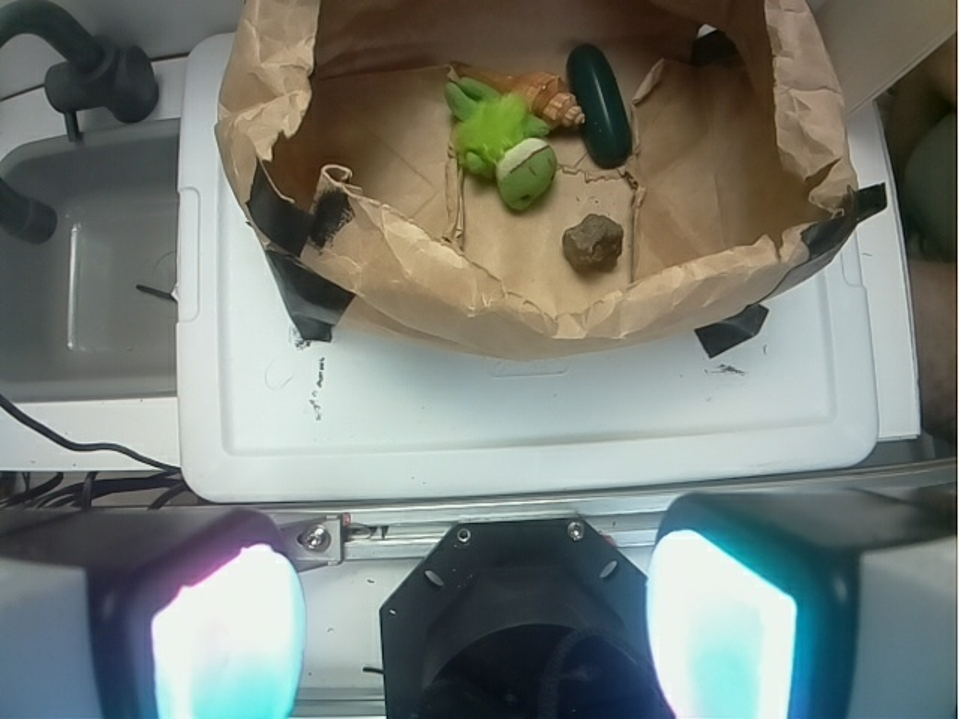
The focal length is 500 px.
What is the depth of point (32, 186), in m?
0.322
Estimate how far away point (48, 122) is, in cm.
32.2
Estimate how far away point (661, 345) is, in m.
0.290
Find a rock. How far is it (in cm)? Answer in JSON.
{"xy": [595, 241], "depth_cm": 27.0}
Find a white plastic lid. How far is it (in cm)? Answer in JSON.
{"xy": [525, 418], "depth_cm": 29.0}
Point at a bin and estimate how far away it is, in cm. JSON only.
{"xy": [495, 309], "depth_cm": 15.2}
